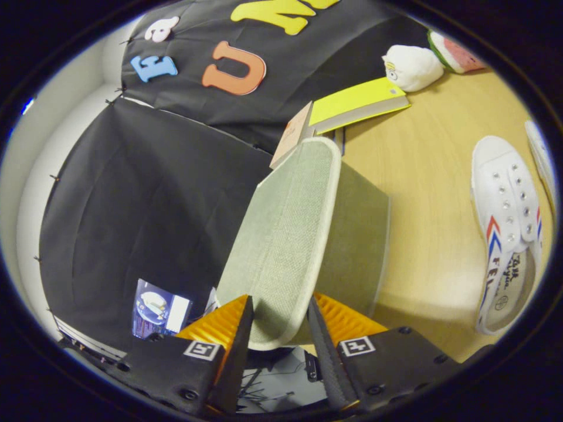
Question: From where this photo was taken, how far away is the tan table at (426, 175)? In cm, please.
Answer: 23.0 centimetres

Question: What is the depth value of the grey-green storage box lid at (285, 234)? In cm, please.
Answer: 16.3 centimetres

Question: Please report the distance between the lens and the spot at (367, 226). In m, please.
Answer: 0.210 metres

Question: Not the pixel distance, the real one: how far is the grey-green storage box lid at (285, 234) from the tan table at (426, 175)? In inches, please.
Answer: 10.0 inches

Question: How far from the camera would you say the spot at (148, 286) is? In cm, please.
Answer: 66.7 centimetres

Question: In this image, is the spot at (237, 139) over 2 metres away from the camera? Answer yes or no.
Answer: No

